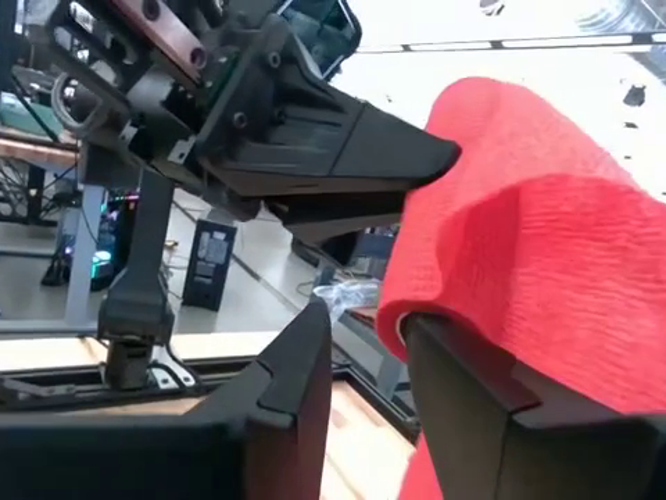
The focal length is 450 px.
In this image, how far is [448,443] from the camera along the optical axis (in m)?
0.08

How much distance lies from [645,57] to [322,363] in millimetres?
4436

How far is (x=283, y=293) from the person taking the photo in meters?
3.30

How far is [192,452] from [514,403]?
0.04 metres

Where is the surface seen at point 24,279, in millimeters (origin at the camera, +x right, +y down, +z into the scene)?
(-1632, 158, 2327)

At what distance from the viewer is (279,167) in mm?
137

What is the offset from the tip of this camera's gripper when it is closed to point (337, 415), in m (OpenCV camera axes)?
(0.000, 0.237, 0.586)

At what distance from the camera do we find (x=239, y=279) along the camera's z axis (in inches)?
131.30

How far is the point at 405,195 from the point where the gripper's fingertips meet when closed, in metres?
0.04

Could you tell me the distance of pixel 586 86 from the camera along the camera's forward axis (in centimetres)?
373.0

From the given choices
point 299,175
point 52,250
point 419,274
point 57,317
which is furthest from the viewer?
point 52,250

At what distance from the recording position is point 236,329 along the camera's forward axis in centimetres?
253.4

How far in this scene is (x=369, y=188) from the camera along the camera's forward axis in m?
0.14

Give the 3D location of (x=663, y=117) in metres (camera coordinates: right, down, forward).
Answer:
(2.514, -1.007, 3.469)

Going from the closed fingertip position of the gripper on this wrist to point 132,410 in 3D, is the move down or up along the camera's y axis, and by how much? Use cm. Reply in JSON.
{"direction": "down", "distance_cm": 18.8}

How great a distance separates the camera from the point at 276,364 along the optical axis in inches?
2.81

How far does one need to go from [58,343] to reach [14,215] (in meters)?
2.65

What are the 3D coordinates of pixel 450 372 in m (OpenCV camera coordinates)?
(0.020, 0.021, 0.078)

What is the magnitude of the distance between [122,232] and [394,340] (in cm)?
265.5

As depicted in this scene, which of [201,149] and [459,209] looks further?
[201,149]

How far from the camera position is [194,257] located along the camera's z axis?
2540mm

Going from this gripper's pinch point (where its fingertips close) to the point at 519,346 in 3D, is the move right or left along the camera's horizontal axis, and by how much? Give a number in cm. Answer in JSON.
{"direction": "right", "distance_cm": 3.5}

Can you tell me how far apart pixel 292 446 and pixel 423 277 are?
0.175 feet

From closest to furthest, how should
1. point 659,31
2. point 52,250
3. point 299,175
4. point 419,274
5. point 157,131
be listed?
1. point 419,274
2. point 299,175
3. point 157,131
4. point 52,250
5. point 659,31

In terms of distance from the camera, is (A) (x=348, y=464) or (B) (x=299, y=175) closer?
(B) (x=299, y=175)

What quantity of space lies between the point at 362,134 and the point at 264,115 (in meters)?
0.03

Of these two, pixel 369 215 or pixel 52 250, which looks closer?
pixel 369 215
